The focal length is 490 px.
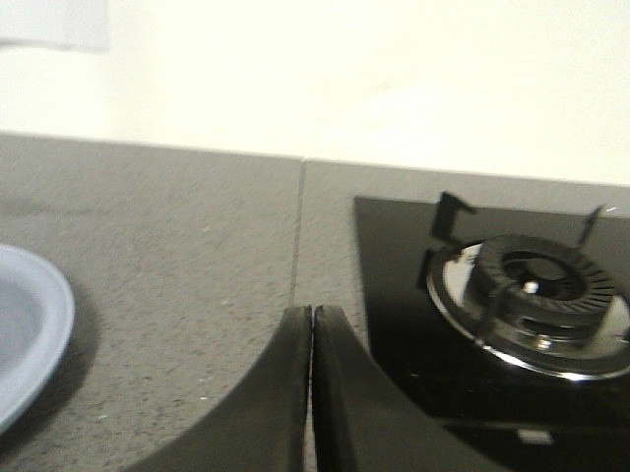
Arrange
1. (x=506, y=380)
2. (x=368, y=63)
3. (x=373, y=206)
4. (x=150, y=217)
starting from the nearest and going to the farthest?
1. (x=506, y=380)
2. (x=150, y=217)
3. (x=373, y=206)
4. (x=368, y=63)

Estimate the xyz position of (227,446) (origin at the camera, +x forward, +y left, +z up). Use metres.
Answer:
(0.063, 0.011, -0.029)

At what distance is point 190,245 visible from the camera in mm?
446

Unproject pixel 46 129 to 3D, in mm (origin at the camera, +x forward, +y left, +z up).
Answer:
(625, 344, 117)

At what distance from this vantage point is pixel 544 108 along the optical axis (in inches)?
25.50

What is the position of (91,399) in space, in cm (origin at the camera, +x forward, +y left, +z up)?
(29.6, 13.6, -10.8)

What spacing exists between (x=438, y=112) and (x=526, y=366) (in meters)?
0.389

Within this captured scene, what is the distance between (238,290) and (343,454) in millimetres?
340

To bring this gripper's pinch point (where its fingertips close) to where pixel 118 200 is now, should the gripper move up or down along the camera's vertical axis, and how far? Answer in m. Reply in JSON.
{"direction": "up", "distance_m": 0.052}

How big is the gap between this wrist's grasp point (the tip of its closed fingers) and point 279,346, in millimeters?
28

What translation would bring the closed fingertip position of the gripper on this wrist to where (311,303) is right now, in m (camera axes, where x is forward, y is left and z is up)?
(0.264, 0.004, -0.036)

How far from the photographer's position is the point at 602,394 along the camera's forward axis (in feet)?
1.097

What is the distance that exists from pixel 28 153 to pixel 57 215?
174mm

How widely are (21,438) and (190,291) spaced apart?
0.490 ft

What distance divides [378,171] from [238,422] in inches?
22.49

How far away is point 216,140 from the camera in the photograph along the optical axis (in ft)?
2.135

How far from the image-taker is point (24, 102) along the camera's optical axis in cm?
60.4

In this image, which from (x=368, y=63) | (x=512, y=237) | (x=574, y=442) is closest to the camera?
(x=574, y=442)

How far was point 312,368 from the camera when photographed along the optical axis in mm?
103

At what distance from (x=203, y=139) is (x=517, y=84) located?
413 mm

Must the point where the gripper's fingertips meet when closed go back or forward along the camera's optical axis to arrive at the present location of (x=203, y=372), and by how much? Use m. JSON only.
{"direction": "forward", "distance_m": 0.199}

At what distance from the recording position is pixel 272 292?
39.4 centimetres

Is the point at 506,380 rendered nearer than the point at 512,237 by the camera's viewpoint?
Yes

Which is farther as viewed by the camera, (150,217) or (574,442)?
(150,217)

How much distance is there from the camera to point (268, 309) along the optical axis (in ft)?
1.234

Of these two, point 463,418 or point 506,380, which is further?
point 506,380

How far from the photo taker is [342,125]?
65.1 centimetres
